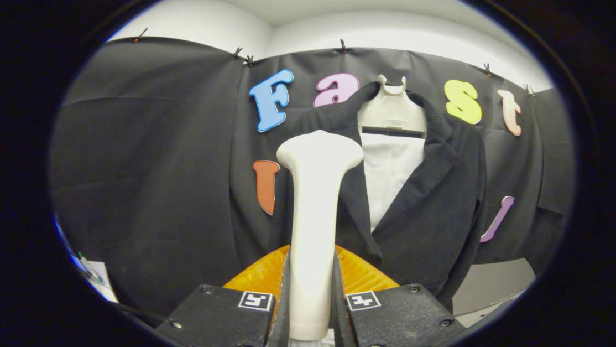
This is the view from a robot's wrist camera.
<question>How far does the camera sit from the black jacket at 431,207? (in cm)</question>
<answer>around 23.4 centimetres</answer>
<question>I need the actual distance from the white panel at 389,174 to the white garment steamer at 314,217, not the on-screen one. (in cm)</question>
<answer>around 20.1 centimetres</answer>
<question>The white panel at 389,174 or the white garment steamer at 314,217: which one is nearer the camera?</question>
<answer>the white garment steamer</answer>
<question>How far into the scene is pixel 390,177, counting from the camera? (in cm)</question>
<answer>around 27.2 centimetres</answer>
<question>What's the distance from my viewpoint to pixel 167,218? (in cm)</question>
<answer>around 59.2 centimetres</answer>
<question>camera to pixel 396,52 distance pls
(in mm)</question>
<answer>around 585 millimetres</answer>
